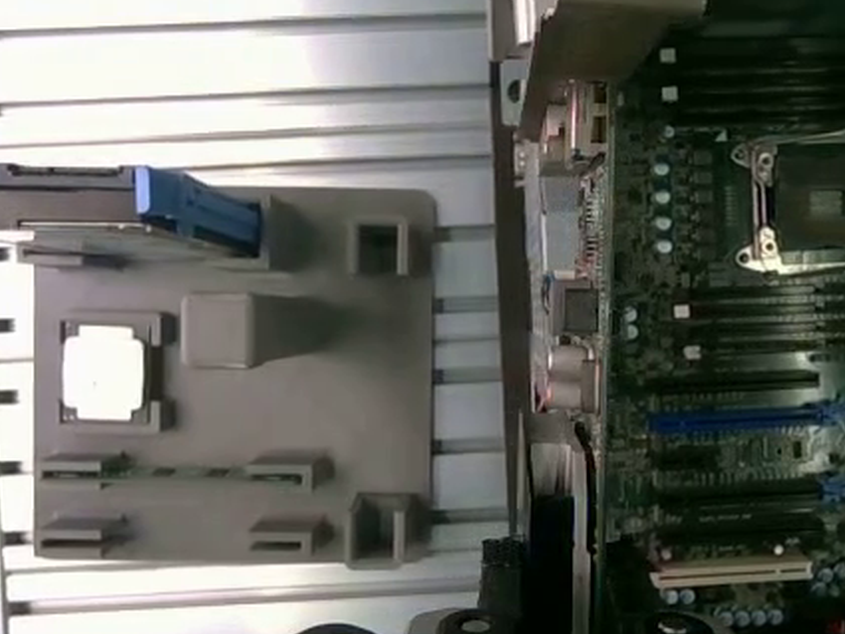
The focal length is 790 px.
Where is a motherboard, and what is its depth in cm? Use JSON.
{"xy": [838, 267], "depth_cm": 42.8}
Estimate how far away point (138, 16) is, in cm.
43.4
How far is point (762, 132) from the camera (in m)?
0.42
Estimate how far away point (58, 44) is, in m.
0.43
